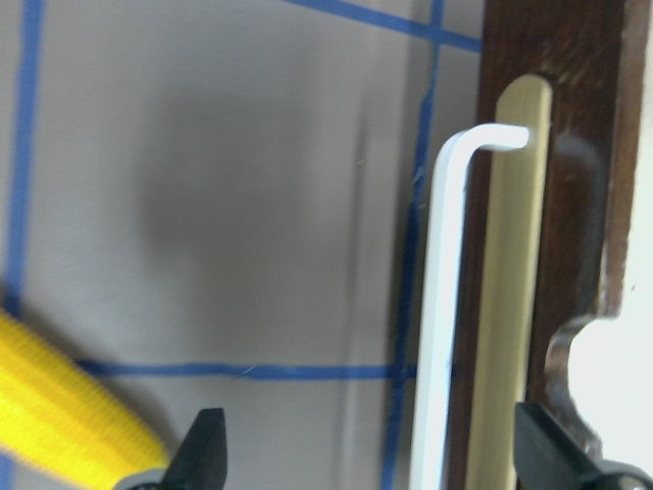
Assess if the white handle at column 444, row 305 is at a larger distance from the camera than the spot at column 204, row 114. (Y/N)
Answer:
N.
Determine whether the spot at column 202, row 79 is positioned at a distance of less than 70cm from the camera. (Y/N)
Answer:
Y.
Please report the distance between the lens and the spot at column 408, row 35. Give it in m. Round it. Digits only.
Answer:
0.33
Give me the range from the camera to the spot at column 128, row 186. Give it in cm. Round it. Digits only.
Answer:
28
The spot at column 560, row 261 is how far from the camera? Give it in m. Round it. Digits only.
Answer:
0.17
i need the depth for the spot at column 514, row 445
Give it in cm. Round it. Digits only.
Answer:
15
